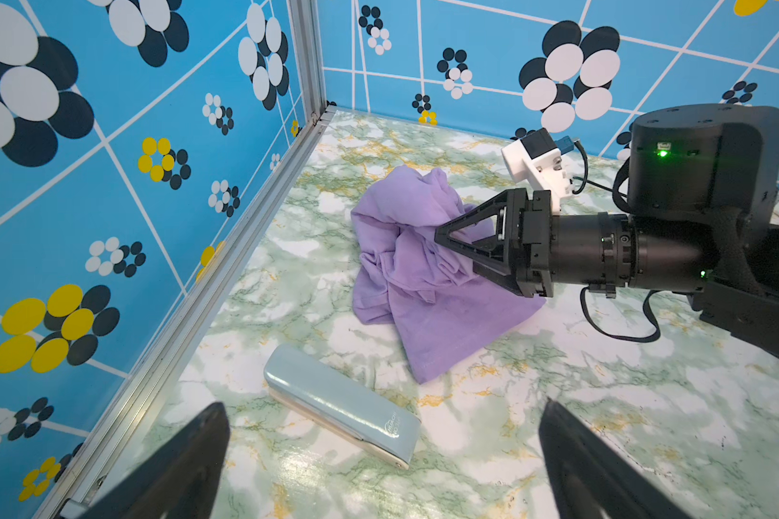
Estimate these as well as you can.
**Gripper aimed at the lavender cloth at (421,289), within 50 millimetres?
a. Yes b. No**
b

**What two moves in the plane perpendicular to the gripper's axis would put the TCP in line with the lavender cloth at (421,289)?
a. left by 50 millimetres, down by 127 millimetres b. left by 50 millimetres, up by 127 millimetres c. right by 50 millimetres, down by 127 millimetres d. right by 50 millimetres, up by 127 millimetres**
c

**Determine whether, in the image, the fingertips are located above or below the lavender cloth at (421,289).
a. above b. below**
b

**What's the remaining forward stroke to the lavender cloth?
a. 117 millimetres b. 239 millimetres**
b

